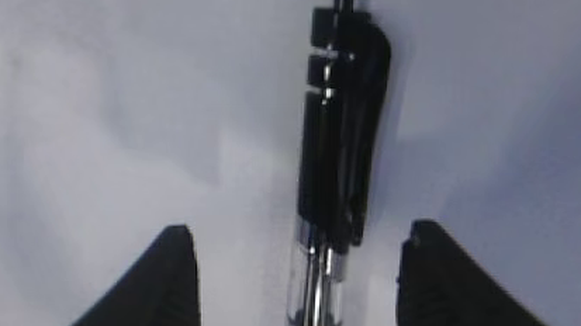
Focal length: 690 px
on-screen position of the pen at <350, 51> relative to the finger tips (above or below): above
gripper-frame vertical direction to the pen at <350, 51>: up
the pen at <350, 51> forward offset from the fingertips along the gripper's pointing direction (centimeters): 2.3
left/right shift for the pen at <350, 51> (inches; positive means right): +0.5
